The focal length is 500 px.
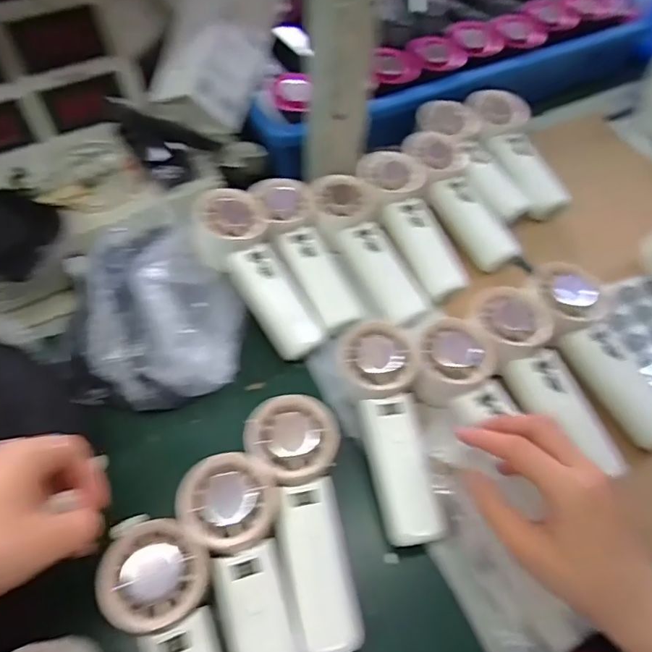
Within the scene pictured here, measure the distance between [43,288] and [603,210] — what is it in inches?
23.35

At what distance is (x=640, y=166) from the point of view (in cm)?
55.4

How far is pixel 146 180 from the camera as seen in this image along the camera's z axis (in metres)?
0.455

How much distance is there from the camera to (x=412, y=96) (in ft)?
1.765

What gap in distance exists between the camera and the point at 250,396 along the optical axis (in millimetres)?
416

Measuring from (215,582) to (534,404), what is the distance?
0.847 ft

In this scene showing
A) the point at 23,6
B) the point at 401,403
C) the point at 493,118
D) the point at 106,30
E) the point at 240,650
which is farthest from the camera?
the point at 493,118

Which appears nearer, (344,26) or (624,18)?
(344,26)

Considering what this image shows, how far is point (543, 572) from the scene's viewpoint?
0.965 feet

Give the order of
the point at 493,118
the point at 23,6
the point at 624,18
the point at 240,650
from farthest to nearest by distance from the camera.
1. the point at 624,18
2. the point at 493,118
3. the point at 23,6
4. the point at 240,650

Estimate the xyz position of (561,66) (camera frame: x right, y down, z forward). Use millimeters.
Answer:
(280, -308, 598)

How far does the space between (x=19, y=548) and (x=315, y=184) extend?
377 mm

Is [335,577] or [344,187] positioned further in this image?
[344,187]

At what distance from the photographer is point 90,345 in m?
0.381

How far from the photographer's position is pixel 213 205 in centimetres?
43.0

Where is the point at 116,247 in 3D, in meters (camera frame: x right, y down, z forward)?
(-0.184, -0.069, 0.430)

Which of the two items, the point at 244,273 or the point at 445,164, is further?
the point at 445,164

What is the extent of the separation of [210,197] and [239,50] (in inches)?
6.71

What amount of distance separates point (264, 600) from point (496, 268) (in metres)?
0.349

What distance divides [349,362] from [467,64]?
389 millimetres

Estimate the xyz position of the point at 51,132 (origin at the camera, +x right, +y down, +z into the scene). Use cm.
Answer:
(-26.3, -18.6, 46.8)

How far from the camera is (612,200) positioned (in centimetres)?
56.9

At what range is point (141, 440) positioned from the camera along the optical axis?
396 millimetres
